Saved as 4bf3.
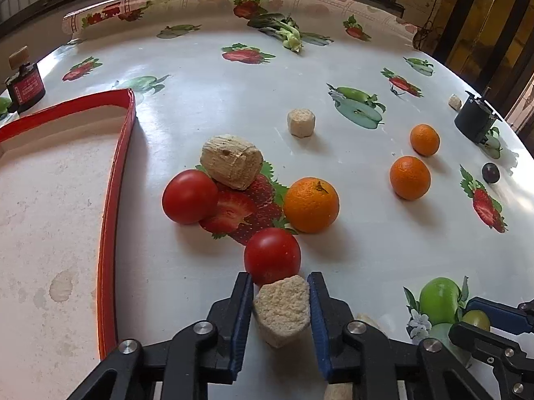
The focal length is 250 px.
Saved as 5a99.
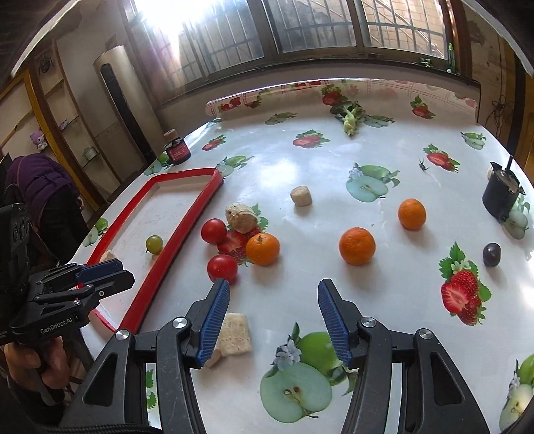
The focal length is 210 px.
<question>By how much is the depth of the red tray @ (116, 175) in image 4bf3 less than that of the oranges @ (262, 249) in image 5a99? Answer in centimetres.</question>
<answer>6.6 cm.</answer>
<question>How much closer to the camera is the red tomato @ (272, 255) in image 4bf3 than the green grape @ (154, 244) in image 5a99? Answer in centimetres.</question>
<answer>14.1 cm.</answer>
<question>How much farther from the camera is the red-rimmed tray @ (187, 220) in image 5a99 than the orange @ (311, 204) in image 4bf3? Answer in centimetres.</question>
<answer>12.6 cm.</answer>
